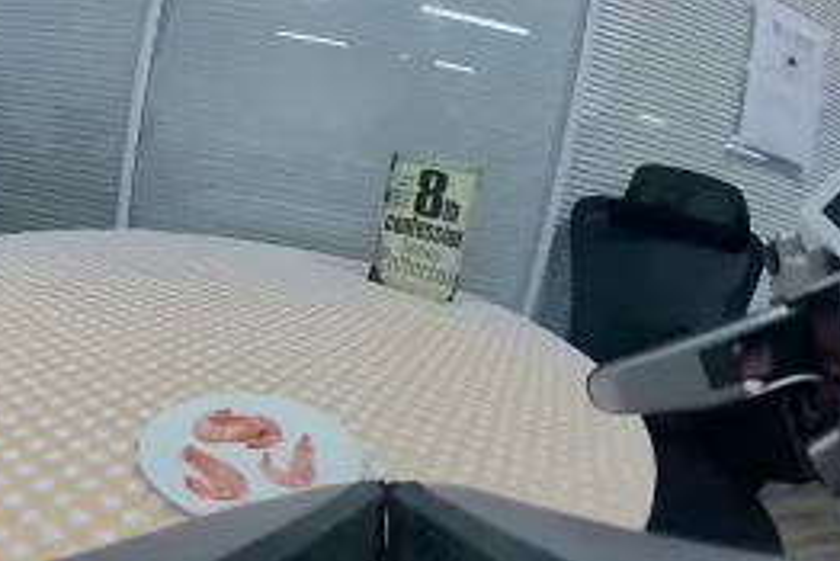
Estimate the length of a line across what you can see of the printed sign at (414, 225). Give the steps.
True size ≈ 14.9 cm
Opposite edges: (383, 219), (462, 235)
Size in pixels = √((462 − 383)² + (235 − 219)²) = 81 px
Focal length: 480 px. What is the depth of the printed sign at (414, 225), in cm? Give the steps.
Depth = focal length × true size ÷ size in pixels = 480 × 14.9 ÷ 81 = 88.3 cm
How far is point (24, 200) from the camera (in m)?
1.177
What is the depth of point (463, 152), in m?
1.192
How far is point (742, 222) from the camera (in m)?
0.995
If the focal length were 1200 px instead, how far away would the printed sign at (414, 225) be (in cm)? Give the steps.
Depth = focal length × true size ÷ size in pixels = 1200 × 14.9 ÷ 81 = 220.7 cm
